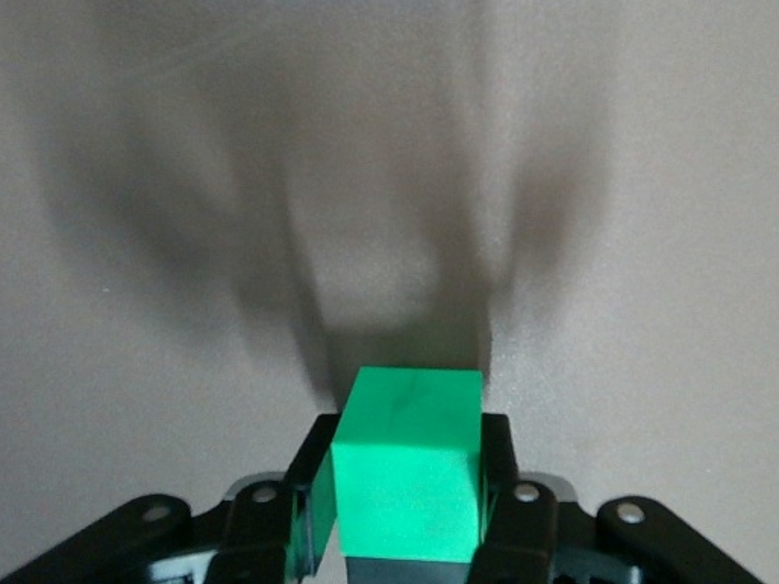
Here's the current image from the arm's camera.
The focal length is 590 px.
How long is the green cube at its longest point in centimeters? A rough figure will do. 5 centimetres
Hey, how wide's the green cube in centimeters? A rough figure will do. 3 centimetres
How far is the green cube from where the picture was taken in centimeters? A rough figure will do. 14 centimetres
